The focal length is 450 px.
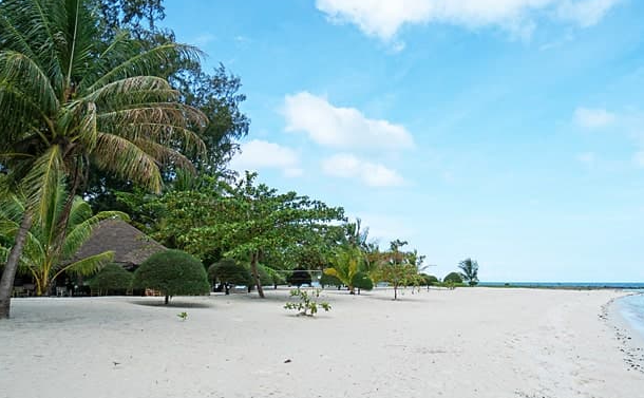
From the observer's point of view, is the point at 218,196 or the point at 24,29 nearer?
the point at 24,29

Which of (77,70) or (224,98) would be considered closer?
(77,70)

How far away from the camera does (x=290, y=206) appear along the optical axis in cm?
1578

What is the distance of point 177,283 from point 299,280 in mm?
19520

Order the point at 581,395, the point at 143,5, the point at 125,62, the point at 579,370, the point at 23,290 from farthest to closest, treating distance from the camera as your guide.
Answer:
the point at 143,5, the point at 23,290, the point at 125,62, the point at 579,370, the point at 581,395

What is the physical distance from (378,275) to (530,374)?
707 inches

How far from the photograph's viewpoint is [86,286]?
723 inches

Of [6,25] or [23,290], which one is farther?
[23,290]

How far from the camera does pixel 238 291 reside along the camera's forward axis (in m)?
23.6

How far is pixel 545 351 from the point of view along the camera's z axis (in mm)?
8359

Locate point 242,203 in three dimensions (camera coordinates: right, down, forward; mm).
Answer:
(-2569, 143, 14443)

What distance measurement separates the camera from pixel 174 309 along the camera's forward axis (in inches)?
449

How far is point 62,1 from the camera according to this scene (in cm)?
893

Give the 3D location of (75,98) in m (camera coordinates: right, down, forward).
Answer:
(-5.05, -2.05, 9.21)

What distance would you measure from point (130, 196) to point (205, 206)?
34.1ft

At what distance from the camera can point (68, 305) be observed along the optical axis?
11.3 meters

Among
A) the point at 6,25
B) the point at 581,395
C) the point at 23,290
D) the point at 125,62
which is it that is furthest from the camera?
the point at 23,290

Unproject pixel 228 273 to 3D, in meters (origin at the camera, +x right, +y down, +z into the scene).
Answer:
(-3.68, 2.94, 17.60)

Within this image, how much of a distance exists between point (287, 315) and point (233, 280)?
718 centimetres

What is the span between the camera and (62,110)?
333 inches

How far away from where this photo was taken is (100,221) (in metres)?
19.1

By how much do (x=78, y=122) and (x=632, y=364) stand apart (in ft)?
36.6

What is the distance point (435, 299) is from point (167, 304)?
1551 cm
